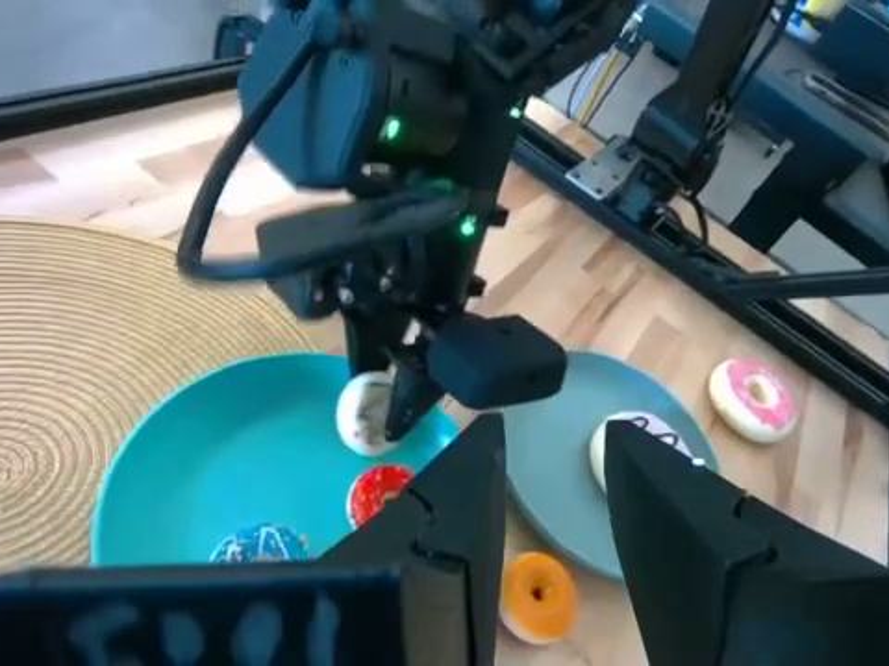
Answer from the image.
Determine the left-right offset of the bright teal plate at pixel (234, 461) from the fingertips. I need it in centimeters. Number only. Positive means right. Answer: -16.4
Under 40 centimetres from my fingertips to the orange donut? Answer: Yes
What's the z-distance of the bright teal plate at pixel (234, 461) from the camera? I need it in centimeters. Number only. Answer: 33.2
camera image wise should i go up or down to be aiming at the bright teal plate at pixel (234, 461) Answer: down
